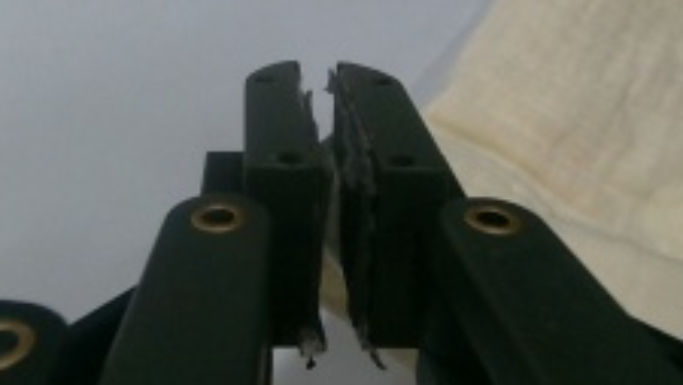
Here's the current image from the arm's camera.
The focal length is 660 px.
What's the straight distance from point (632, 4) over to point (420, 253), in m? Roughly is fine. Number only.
0.18
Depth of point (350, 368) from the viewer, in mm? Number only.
152
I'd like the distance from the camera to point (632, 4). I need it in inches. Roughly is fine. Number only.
9
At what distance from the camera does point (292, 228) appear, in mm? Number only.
88
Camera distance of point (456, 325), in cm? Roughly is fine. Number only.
8
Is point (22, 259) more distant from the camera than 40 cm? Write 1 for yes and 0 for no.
0
